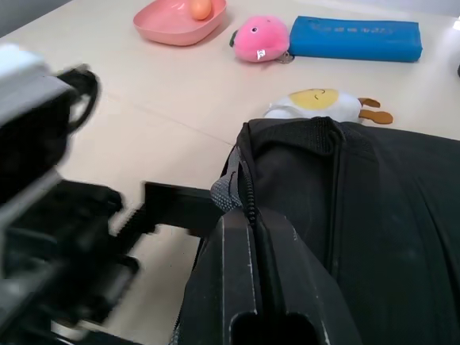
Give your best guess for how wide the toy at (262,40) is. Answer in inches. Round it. I'd put it at 3 inches.
